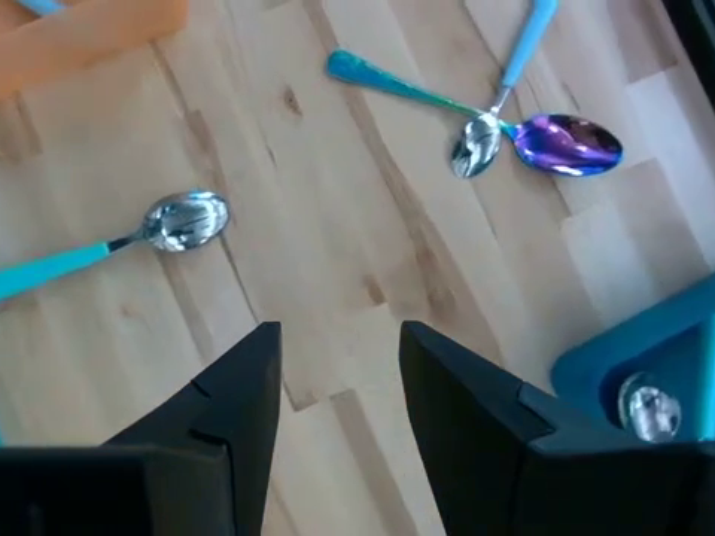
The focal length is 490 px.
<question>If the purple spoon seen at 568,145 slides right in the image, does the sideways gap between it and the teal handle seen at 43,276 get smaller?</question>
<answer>no</answer>
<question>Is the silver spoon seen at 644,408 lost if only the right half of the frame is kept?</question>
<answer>no</answer>
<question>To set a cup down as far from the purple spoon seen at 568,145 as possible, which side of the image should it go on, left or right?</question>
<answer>left</answer>
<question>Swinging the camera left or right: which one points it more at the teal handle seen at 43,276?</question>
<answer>left</answer>
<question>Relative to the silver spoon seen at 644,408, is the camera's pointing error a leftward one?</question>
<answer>yes</answer>
